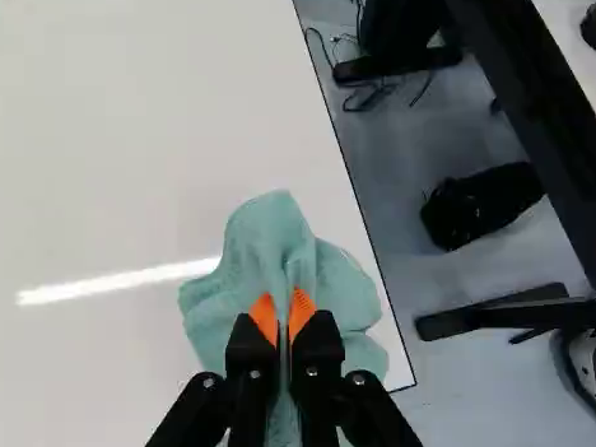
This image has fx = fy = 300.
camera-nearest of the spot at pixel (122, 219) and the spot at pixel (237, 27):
The spot at pixel (122, 219)
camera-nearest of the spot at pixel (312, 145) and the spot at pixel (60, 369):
The spot at pixel (60, 369)
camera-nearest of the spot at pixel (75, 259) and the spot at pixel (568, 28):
The spot at pixel (75, 259)
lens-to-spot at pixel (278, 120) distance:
0.411m
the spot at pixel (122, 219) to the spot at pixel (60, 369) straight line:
0.174m
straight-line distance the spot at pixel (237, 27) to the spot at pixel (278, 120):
0.162m
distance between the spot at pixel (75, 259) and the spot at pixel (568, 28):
0.782m
